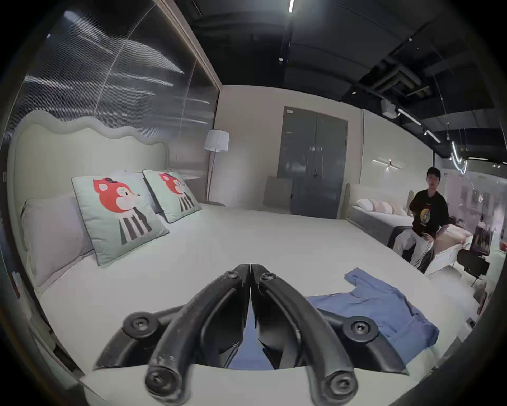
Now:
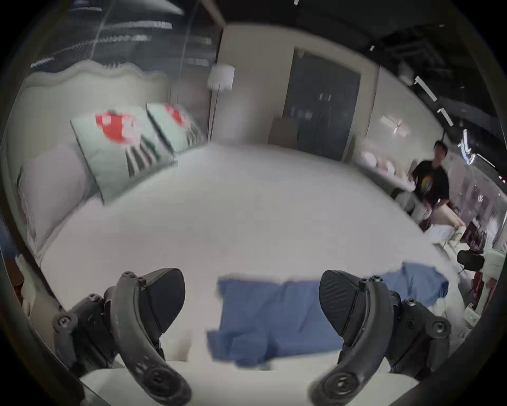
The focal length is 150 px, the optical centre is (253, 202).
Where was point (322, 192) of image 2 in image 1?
[307, 261]
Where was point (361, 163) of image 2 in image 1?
[357, 209]
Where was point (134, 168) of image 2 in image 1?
[127, 237]
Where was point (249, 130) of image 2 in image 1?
[246, 190]
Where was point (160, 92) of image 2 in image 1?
[158, 157]
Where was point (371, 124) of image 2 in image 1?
[363, 169]
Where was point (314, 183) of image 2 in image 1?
[300, 251]
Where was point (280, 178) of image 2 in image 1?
[265, 250]
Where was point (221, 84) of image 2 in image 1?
[217, 147]
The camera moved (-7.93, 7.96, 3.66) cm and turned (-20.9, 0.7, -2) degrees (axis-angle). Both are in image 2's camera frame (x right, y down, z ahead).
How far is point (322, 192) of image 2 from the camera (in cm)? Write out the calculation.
Same point in image 1: (307, 261)
Lens distortion: too large to triangulate
Depth by eye ≈ 62.8 cm
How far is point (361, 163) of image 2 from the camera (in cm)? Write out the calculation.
Same point in image 1: (357, 209)
Lens distortion: too large to triangulate
Depth by eye ≈ 228.1 cm
